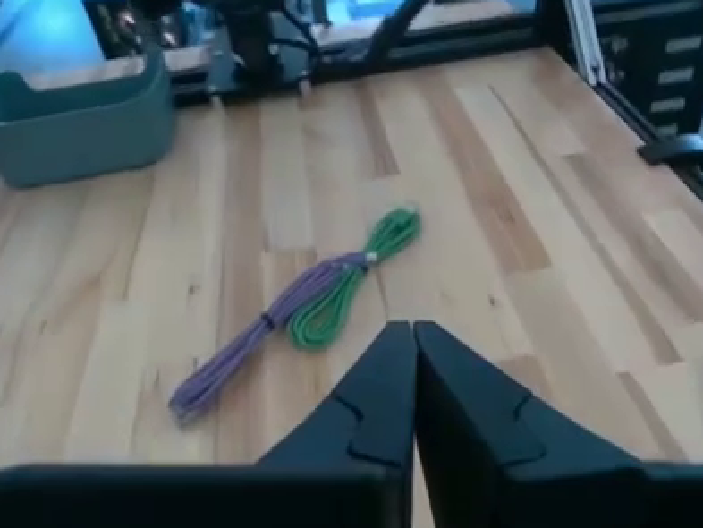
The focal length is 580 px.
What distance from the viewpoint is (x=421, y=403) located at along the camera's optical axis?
88 millimetres

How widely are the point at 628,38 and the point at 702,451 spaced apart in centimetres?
57.4

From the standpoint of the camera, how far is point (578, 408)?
35.5 cm

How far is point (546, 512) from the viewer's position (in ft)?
0.159

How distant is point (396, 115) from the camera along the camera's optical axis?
0.645 m

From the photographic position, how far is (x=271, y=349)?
422 millimetres

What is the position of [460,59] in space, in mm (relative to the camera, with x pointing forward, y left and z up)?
(723, -138, 258)

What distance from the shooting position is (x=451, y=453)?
7.7cm

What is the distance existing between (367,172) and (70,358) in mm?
307

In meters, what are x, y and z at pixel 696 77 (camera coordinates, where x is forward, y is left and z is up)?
(0.757, -0.463, 0.249)

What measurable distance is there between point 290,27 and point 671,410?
591 millimetres

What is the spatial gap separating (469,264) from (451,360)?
37.9 cm

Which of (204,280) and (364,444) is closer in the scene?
(364,444)

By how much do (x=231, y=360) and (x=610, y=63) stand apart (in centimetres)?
62.4

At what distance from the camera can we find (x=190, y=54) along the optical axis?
77.1 centimetres

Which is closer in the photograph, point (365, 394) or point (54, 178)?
point (365, 394)

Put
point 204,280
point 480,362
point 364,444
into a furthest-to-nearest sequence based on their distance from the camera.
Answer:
point 204,280, point 480,362, point 364,444

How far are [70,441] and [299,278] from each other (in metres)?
0.192

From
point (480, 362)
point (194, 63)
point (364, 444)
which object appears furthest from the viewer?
point (194, 63)

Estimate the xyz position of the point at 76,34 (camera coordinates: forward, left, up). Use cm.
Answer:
(327.7, 156.9, 130.4)

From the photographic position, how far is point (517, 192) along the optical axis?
1.697 feet

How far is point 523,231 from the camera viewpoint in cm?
47.8

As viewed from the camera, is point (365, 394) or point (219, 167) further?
point (219, 167)
